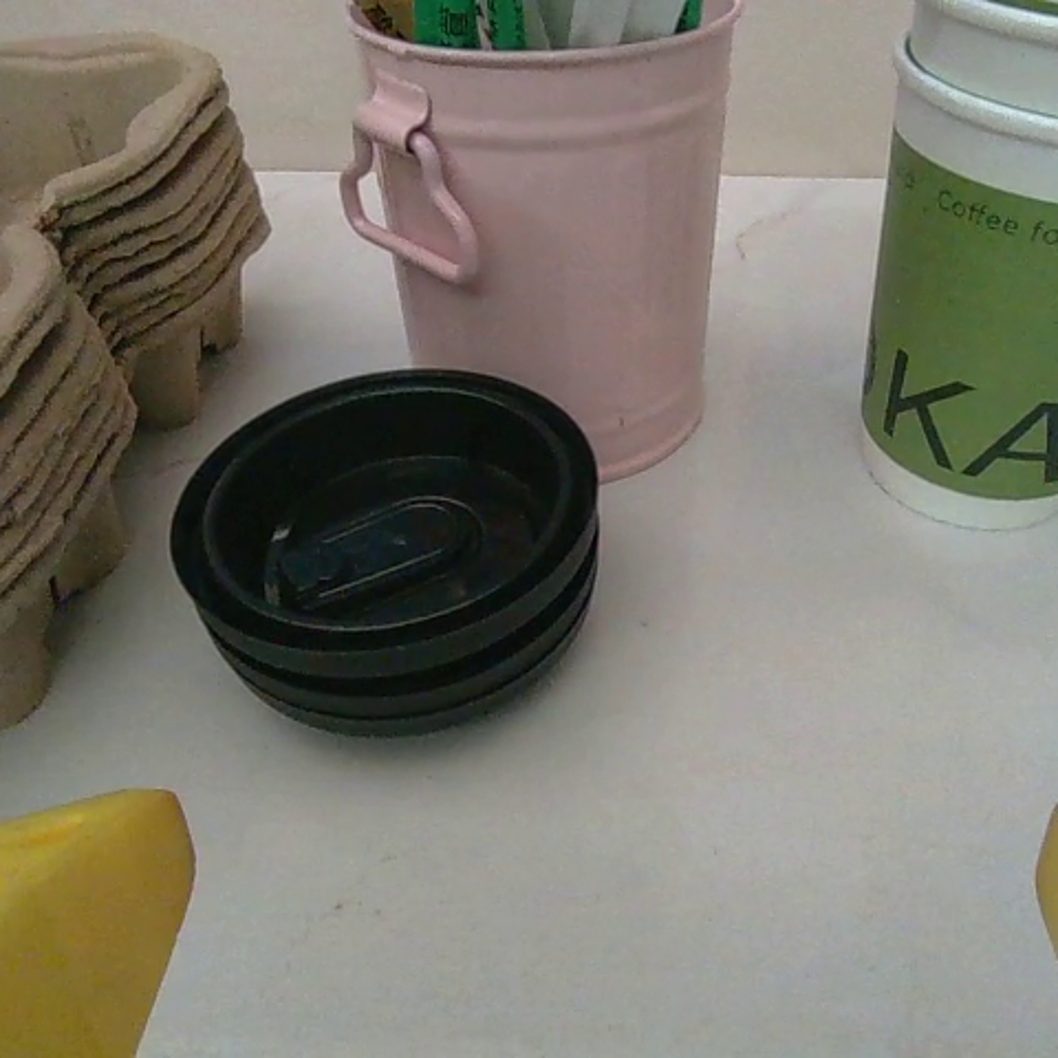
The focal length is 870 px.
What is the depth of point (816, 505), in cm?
24.4
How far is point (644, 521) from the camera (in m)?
0.24
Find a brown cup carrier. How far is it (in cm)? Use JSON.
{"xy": [106, 133], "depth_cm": 26.5}
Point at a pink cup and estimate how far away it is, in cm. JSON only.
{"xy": [552, 177], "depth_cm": 18.8}
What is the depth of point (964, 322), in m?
0.20
